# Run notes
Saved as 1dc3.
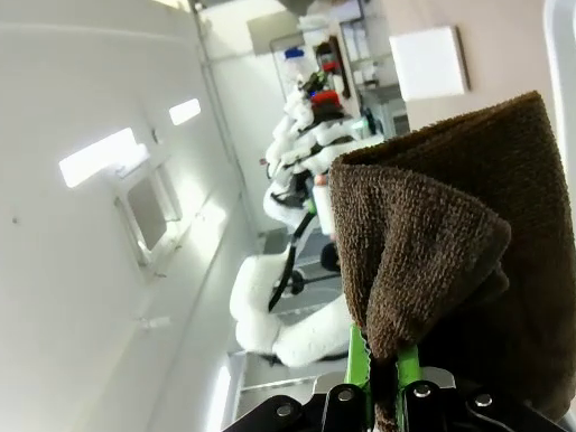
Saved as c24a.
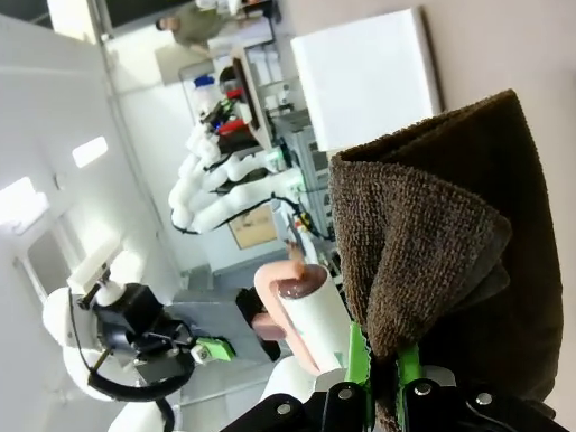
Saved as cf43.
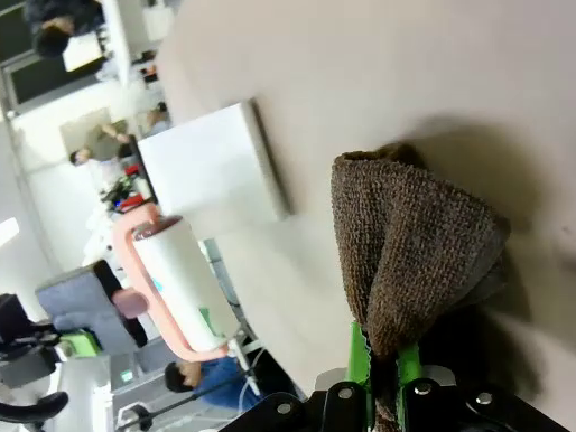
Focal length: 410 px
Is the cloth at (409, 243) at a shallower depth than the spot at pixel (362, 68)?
Yes.
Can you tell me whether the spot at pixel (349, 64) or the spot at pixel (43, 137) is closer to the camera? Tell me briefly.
Should be the spot at pixel (349, 64).
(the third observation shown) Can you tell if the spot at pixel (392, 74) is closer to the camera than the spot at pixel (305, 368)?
Yes.
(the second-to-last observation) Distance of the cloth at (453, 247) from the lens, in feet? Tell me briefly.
I'd estimate 0.3 ft.
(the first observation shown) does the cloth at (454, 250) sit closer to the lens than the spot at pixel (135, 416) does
Yes.
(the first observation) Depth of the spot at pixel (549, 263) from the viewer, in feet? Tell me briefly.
The spot at pixel (549, 263) sits about 0.4 ft away.
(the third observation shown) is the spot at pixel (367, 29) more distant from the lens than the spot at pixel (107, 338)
No.
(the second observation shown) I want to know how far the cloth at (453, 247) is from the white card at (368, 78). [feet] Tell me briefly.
~0.8 ft
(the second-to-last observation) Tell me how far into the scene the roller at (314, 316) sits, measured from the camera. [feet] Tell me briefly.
It's roughly 1.0 ft from the lens.
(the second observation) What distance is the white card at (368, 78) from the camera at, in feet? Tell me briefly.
It's roughly 1.0 ft from the lens.
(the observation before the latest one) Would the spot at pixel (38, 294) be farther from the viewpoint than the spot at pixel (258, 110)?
Yes.
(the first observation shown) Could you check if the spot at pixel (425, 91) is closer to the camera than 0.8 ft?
No.
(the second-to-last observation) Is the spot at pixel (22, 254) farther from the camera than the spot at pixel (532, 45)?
Yes.
